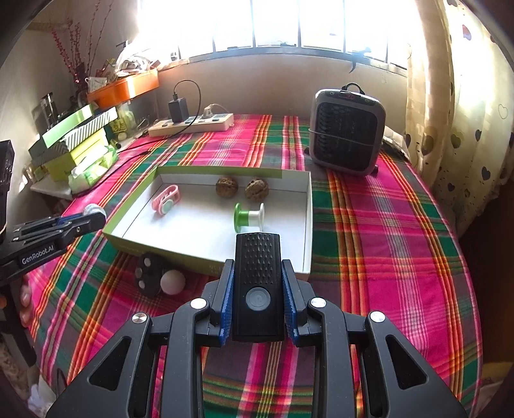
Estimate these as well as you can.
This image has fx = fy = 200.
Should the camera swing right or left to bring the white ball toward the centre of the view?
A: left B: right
A
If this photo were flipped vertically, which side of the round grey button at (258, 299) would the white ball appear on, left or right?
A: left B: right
A
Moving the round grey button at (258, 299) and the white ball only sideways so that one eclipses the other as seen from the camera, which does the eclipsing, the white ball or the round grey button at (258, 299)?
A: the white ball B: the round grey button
B
